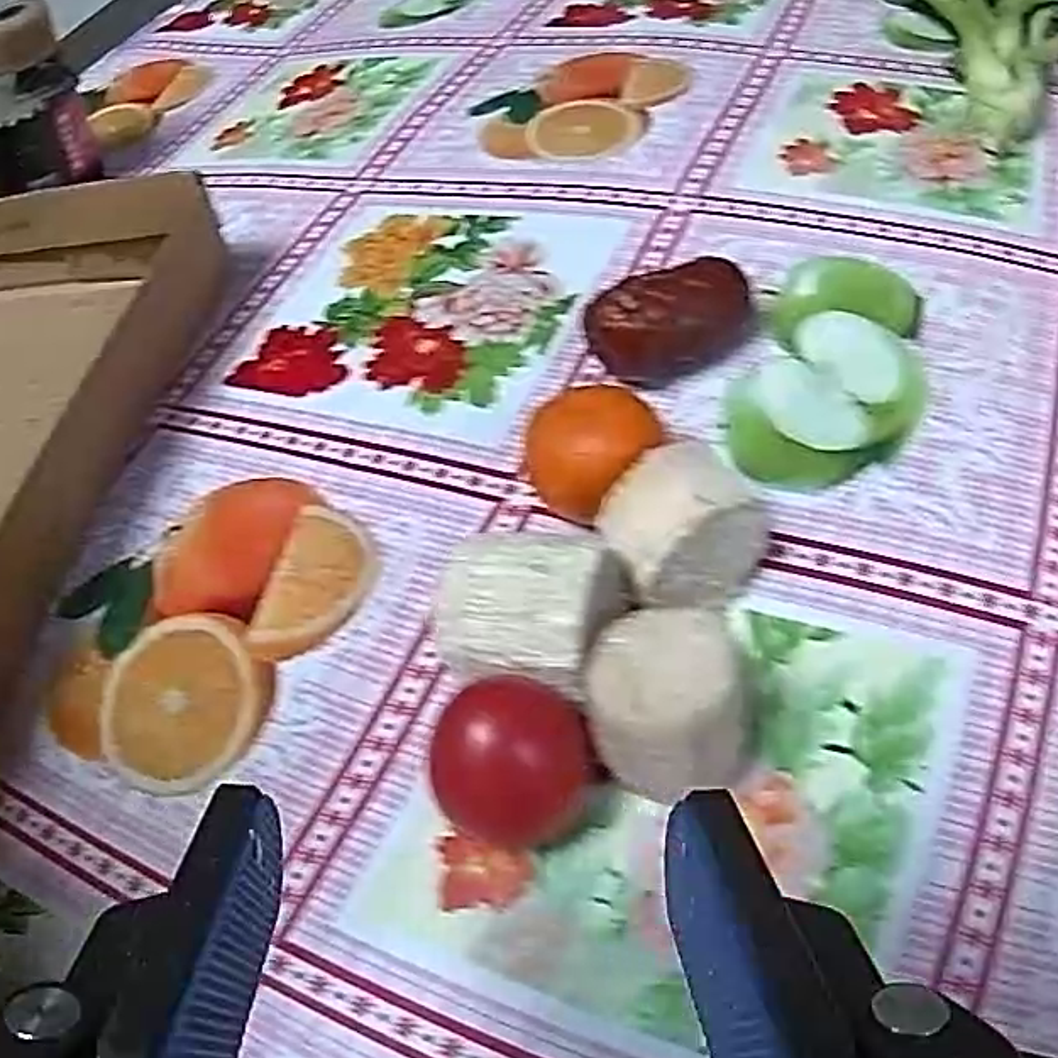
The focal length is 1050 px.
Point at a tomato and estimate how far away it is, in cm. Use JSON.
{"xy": [508, 752], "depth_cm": 17.3}
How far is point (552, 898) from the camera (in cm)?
18.4
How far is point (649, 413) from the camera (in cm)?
22.4
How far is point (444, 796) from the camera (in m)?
0.18
